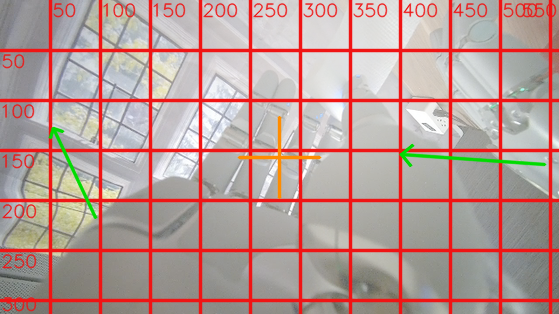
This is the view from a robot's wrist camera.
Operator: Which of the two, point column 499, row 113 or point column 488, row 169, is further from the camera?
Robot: The farther one is point column 488, row 169.
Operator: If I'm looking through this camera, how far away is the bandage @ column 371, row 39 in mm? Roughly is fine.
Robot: Looks like 114 mm.
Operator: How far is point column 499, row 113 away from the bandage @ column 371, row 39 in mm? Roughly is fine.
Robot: Best guess: 87 mm.
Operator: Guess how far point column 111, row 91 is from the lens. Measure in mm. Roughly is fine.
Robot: I'd estimate 401 mm.
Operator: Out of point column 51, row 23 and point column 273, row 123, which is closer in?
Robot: Pretty sure it's point column 273, row 123.
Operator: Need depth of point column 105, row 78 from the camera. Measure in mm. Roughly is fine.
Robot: Approximately 392 mm.
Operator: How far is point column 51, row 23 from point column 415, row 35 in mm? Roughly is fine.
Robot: Roughly 712 mm in a straight line.
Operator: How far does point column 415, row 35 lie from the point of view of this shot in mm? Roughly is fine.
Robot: I'd say 428 mm.
